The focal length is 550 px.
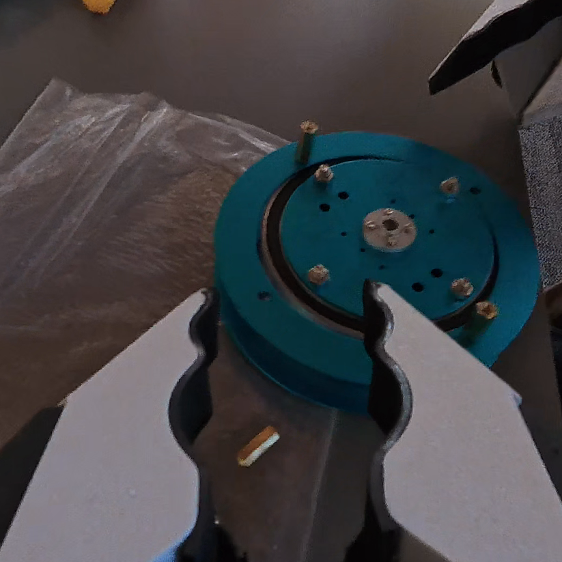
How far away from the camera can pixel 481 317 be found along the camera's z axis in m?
0.171

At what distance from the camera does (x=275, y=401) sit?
7.55 inches

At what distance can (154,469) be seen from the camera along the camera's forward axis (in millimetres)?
79

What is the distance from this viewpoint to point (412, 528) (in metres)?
0.068

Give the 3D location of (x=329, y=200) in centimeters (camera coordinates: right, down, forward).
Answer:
(2.0, -2.9, 21.7)

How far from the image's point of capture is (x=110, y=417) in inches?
3.53

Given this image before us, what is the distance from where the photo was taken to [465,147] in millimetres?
282

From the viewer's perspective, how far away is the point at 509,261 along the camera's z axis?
0.664 ft

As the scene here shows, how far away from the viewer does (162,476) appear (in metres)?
0.077

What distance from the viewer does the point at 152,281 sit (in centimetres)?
22.2
